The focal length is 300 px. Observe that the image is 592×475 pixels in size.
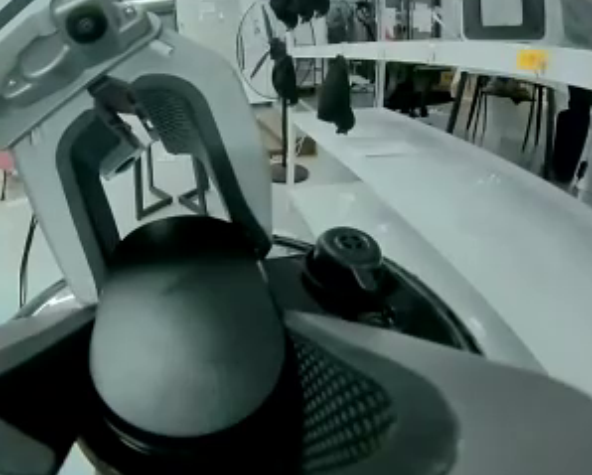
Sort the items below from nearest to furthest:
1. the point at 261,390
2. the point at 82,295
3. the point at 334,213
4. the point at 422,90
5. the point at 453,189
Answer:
the point at 261,390 < the point at 82,295 < the point at 453,189 < the point at 334,213 < the point at 422,90

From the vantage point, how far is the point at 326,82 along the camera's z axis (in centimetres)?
98.4

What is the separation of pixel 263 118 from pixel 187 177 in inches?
71.55

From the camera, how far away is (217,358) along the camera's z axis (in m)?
0.077

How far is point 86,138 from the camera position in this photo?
11.6cm

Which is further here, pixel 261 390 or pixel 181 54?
pixel 181 54

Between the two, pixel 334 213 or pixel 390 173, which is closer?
pixel 390 173

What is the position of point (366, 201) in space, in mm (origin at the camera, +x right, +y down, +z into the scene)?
(423, -203, 1857)

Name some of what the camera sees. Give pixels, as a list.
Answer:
- black valve knob (342, 261)

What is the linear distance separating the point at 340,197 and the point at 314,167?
2.926 feet

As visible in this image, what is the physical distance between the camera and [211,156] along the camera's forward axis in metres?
0.119

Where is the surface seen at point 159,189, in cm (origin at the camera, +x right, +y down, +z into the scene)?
(-104.6, -35.1, 215.5)

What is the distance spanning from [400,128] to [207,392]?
5.061 ft

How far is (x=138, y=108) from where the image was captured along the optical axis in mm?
131

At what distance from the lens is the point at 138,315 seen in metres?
0.081

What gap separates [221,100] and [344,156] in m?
1.059

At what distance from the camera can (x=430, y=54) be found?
0.607 metres

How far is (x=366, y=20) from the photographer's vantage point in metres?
2.034
